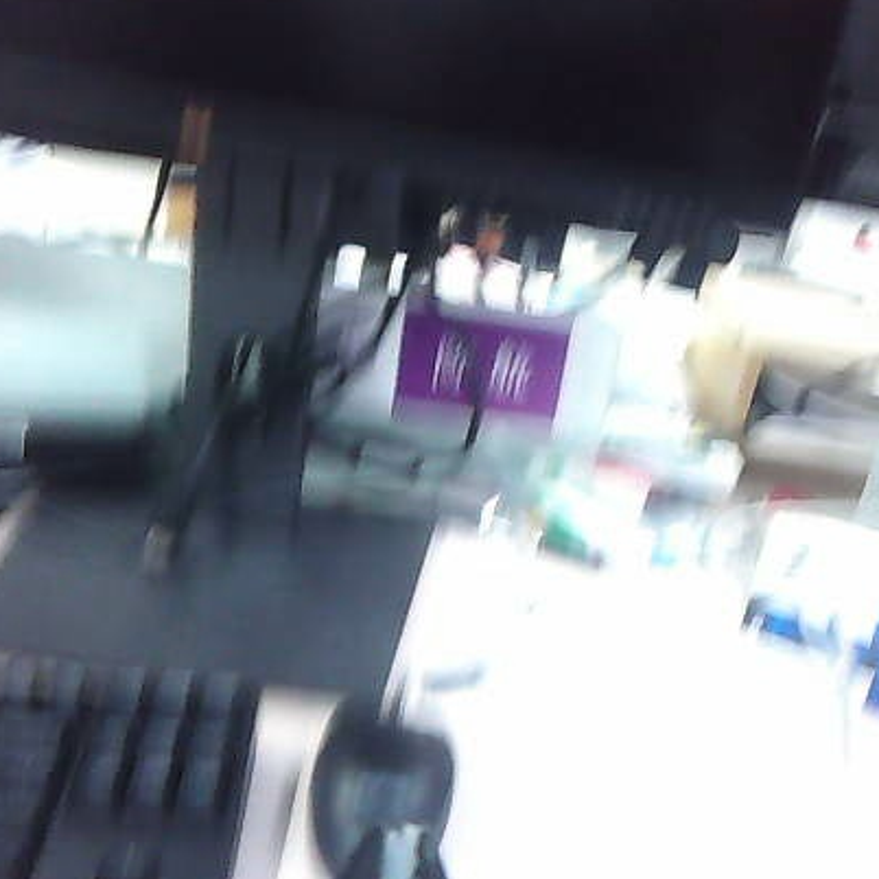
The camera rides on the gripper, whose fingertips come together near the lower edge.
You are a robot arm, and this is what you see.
Q: How far away along the pointing direction is the black keyboard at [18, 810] from the gripper fingertips, in centimetres? Just the number.
A: 18.9
Q: Is the black keyboard right of the gripper or left of it?
A: left
